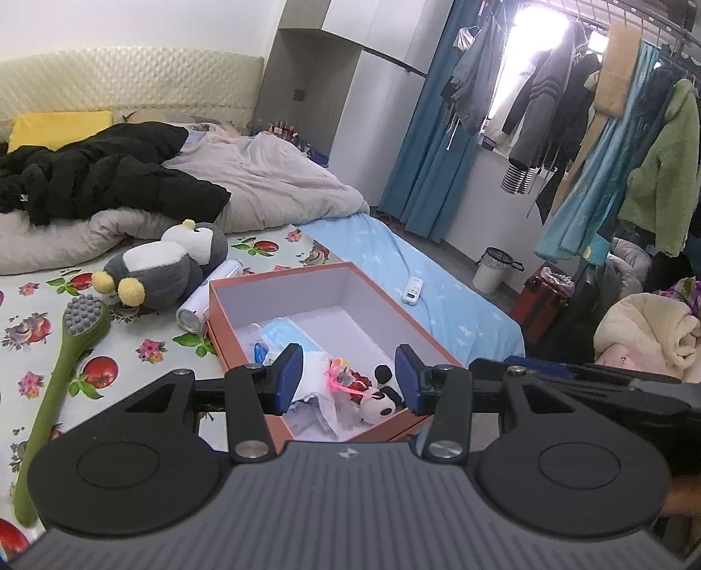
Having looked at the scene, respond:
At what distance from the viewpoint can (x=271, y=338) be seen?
54.7cm

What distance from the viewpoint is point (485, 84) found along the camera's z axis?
4.413 feet

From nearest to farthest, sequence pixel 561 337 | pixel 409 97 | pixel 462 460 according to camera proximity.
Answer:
1. pixel 462 460
2. pixel 561 337
3. pixel 409 97

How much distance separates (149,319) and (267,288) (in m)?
0.25

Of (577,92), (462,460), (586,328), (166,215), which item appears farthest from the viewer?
(586,328)

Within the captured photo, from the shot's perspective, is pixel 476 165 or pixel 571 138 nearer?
pixel 571 138

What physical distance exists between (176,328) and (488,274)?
2.12 m

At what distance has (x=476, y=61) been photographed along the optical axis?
4.135 feet

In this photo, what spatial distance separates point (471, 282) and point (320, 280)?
76.01 inches

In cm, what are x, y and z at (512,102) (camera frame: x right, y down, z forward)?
(89.6, -94.8, 146.0)

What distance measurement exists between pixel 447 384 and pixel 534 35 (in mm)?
2228

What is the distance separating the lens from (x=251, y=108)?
194.0cm

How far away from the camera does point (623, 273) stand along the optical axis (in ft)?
4.08

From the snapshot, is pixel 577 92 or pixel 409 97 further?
pixel 409 97

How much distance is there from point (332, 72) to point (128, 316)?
2.06 m

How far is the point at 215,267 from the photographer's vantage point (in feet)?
2.19

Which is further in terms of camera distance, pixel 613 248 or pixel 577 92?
pixel 613 248

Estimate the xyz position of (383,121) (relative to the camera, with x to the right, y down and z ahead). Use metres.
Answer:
(0.252, -1.150, 2.254)

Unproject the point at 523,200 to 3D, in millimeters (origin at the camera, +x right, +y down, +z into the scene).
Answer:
(1269, -550, 2118)

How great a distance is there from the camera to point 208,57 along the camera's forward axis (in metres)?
1.53

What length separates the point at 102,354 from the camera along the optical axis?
1.431 feet

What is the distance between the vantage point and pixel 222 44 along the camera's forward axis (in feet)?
5.18

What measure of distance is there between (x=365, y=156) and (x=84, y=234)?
2087 mm
